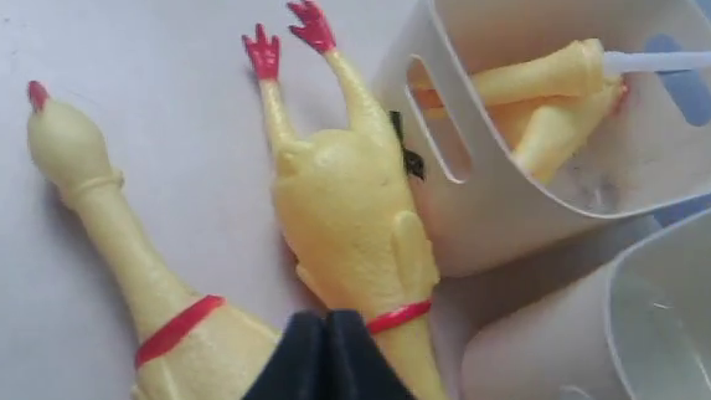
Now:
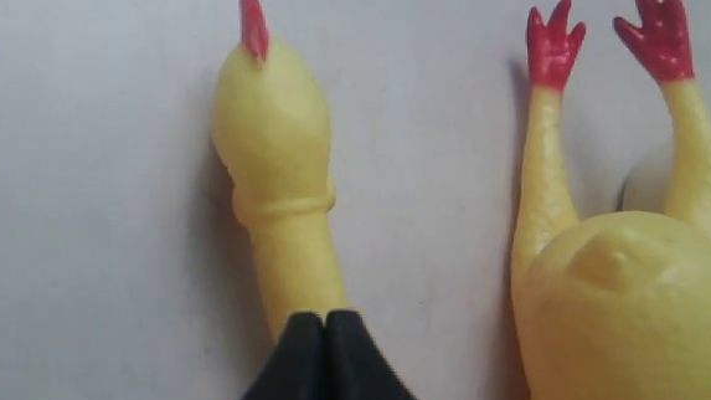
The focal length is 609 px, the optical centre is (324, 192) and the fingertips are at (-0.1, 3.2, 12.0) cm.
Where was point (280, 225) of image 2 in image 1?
[85, 196]
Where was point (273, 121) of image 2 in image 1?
[57, 141]
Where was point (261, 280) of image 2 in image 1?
[87, 232]
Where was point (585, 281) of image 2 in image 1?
[281, 177]
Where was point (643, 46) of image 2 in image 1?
[306, 37]
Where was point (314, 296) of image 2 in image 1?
[115, 229]
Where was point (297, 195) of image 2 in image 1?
[89, 178]
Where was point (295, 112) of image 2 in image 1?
[70, 132]
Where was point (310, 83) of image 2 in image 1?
[77, 116]
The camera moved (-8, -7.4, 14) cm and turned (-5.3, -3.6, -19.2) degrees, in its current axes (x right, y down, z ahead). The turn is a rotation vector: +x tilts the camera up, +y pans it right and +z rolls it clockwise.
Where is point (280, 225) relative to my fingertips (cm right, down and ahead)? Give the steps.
In image 1: (85, 196)
Lens distortion: small
With the camera's turn undone = (85, 196) rotated by (5.3, 3.6, 19.2) degrees = (146, 69)
Disparity in y = 69 - 225 = -156 px
Pixels from centre = 69 - 192 = -123 px
Depth = (focal length × move down - pixels from centre × move ahead) / disparity = (609 × (-7.4) - (-123) × 14) / (-156) = (-4506.6 - (-1722)) / (-156) = -2784.6 / (-156) = 17.8 cm
Right of the camera = (x - centre x) × depth / focal length = (280 - 324) × 17.8 / 609 = -1.3 cm
Down from the camera = (y - centre y) × depth / focal length = (225 - 192) × 17.8 / 609 = 1.0 cm
From the fingertips = (right, down, depth) - fingertips = (-1.3, 1.0, 17.8) - (-0.1, 3.2, 12.0) = (-1.2, -2.2, 5.8) cm
Is that point where the fingertips would close? no
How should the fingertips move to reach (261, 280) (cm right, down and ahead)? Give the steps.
In image 1: (87, 232)
Lens distortion: small
With the camera's turn undone = (87, 232) rotated by (5.3, 3.6, 19.2) degrees = (138, 104)
Disparity in y = 104 - 280 = -176 px
Pixels from centre = 104 - 192 = -88 px
Depth = (focal length × move down - pixels from centre × move ahead) / disparity = (609 × (-7.4) - (-88) × 14) / (-176) = (-4506.6 - (-1232)) / (-176) = -3274.6 / (-176) = 18.6 cm
Right of the camera = (x - centre x) × depth / focal length = (261 - 324) × 18.6 / 609 = -1.9 cm
Down from the camera = (y - centre y) × depth / focal length = (280 - 192) × 18.6 / 609 = 2.7 cm
From the fingertips = (right, down, depth) - fingertips = (-1.9, 2.7, 18.6) - (-0.1, 3.2, 12.0) = (-1.8, -0.5, 6.6) cm
Is that point where the fingertips would close? no
